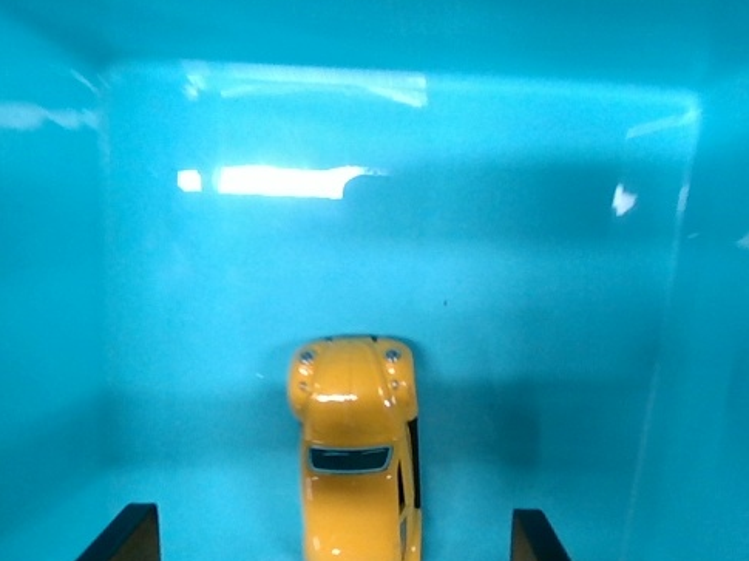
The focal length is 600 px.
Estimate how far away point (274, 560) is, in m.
0.251
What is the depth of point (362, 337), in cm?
22.4
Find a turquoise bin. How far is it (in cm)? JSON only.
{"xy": [16, 342], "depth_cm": 18.9}
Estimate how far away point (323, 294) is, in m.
0.226
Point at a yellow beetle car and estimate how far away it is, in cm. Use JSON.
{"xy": [357, 467], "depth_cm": 20.6}
